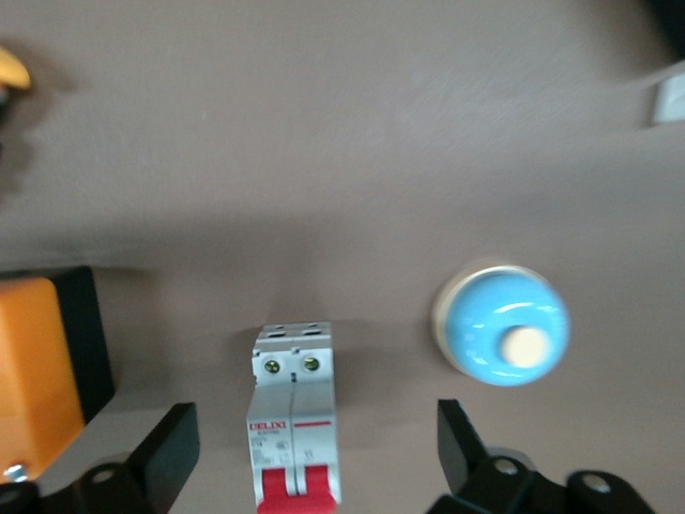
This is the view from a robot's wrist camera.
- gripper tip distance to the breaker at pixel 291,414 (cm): 1.1
